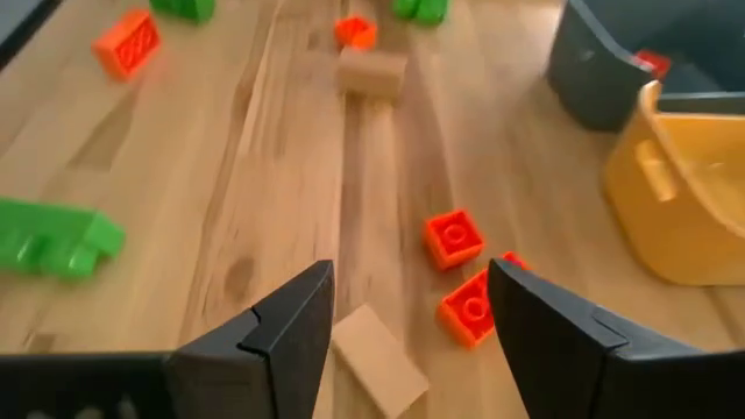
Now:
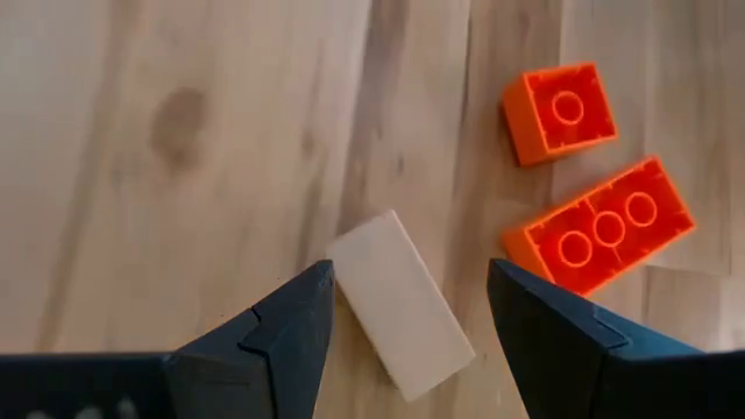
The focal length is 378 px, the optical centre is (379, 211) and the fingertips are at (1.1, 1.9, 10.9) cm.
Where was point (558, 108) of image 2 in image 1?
[449, 235]
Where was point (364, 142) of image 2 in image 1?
[345, 274]
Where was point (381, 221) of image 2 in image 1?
[359, 311]
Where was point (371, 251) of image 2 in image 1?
[357, 328]
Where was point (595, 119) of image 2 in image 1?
[470, 237]
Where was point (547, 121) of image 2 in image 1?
[444, 242]
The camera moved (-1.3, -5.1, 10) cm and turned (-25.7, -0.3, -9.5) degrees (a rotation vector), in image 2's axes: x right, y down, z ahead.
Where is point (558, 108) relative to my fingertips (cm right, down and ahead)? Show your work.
In image 1: (449, 235)
Lens distortion: small
With the camera's turn undone = (449, 235) rotated by (25.7, 0.3, 9.5) degrees = (466, 71)
Disparity in x = 466 - 558 = -92 px
Pixels from centre = 466 - 379 = 87 px
Depth = (focal length * move right - pixels from centre * move ahead) / disparity = (378 * (-1.3) - 87 * 10) / (-92) = (-491.4 - 870) / (-92) = -1361.4 / (-92) = 14.8 cm
Right of the camera = (x - centre x) * depth / focal length = (558 - 379) * 14.8 / 378 = 7.0 cm
Down from the camera = (y - centre y) * depth / focal length = (108 - 211) * 14.8 / 378 = -4.0 cm
Offset = (right, down, depth) - fingertips = (7.0, -4.0, 14.8) - (1.1, 1.9, 10.9) = (5.9, -5.9, 3.9) cm
Between the fingers? no
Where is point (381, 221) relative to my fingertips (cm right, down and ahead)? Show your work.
In image 1: (359, 311)
Lens distortion: small
With the camera's turn undone = (359, 311) rotated by (25.7, 0.3, 9.5) degrees = (359, 135)
Disparity in y = 135 - 221 = -86 px
Pixels from centre = 135 - 211 = -76 px
Depth = (focal length * move down - pixels from centre * move ahead) / disparity = (378 * (-5.1) - (-76) * 10) / (-86) = (-1927.8 - (-760)) / (-86) = -1167.8 / (-86) = 13.6 cm
Right of the camera = (x - centre x) * depth / focal length = (381 - 379) * 13.6 / 378 = 0.1 cm
Down from the camera = (y - centre y) * depth / focal length = (221 - 211) * 13.6 / 378 = 0.4 cm
Offset = (right, down, depth) - fingertips = (0.1, 0.4, 13.6) - (1.1, 1.9, 10.9) = (-1.0, -1.5, 2.7) cm
Between the fingers? no
